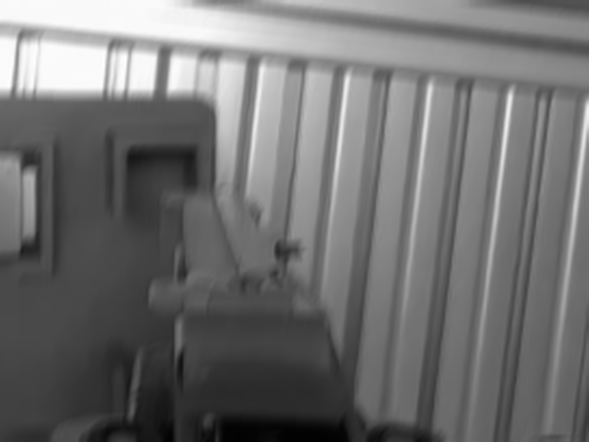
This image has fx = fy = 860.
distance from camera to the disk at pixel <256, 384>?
4.8 in
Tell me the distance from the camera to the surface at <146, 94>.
14.3 in
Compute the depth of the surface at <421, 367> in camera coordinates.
16.6 in
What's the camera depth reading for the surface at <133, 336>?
14.6 in
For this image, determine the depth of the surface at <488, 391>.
17.1 in
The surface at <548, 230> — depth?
17.0 in
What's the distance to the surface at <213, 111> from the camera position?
14.6 in
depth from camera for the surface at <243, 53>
14.8 in
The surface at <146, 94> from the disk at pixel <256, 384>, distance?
10.2 in
